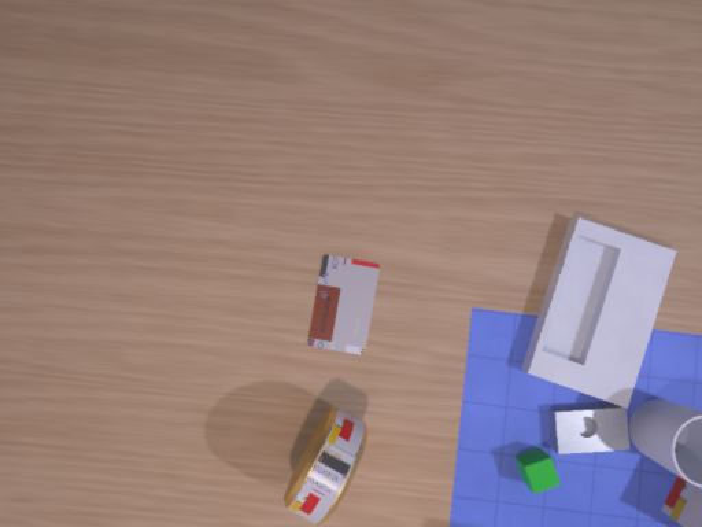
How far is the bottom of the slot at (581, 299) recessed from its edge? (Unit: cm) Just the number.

1.1

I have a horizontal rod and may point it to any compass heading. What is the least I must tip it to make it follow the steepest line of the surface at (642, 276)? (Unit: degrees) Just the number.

0

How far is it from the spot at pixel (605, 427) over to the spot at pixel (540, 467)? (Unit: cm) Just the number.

7.1

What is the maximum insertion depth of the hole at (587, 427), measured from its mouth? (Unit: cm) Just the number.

0.6

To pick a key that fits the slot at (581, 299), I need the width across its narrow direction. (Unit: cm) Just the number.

3.9

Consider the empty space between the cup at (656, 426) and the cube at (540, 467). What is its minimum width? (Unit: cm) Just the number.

8.1

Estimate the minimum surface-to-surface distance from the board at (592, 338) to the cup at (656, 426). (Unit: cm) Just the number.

1.6

